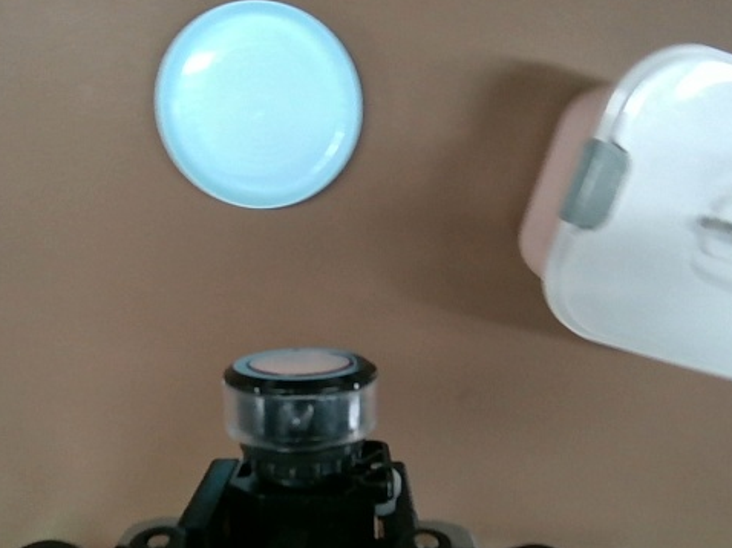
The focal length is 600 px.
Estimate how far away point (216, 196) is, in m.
0.57
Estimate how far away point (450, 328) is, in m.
0.65
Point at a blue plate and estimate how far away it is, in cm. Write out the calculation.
Position in the image: (258, 92)
Opposite edges: (155, 104), (362, 104)
Span in pixels = 362 - 155 = 207 px
Actual span ≈ 19.1 cm
Depth = focal length × actual span / span in pixels = 600 × 19.1 / 207 = 55.4 cm
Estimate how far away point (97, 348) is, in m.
0.62
